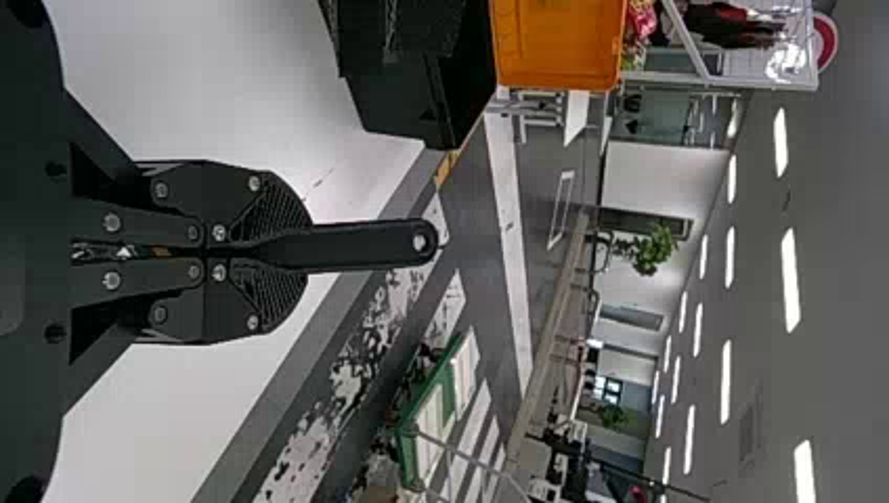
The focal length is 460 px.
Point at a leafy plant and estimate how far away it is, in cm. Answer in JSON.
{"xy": [648, 250], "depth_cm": 845.7}
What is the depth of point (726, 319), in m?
7.292
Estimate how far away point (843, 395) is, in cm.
337.1
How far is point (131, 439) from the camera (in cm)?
40.7
